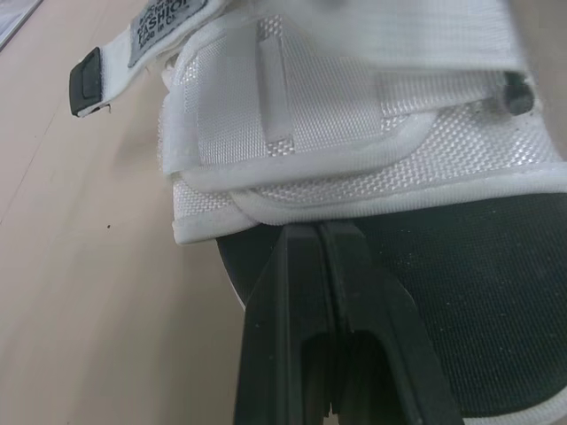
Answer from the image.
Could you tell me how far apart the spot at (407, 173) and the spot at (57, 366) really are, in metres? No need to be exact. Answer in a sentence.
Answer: The distance from the spot at (407, 173) to the spot at (57, 366) is 0.14 metres.
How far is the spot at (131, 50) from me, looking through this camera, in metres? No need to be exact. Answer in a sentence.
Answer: From the viewpoint of this photo, the spot at (131, 50) is 0.13 metres away.
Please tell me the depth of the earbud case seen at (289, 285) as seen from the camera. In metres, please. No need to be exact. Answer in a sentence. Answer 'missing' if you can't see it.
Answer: missing
